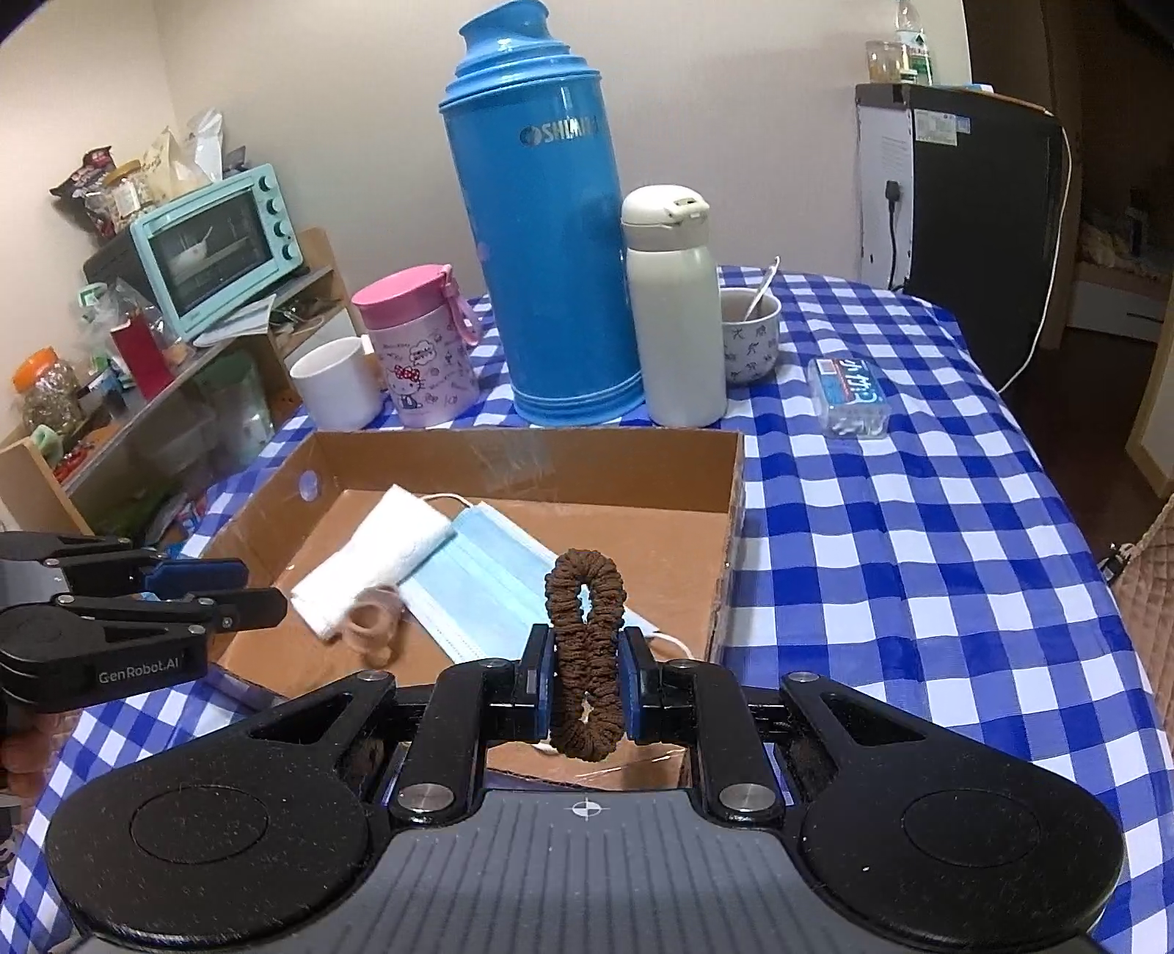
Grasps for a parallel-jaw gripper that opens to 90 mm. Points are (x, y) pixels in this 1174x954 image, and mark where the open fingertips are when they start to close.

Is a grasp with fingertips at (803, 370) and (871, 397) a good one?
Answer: No

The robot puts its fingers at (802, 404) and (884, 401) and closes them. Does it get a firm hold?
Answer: Yes

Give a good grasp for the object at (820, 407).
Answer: [[805, 427], [903, 420]]

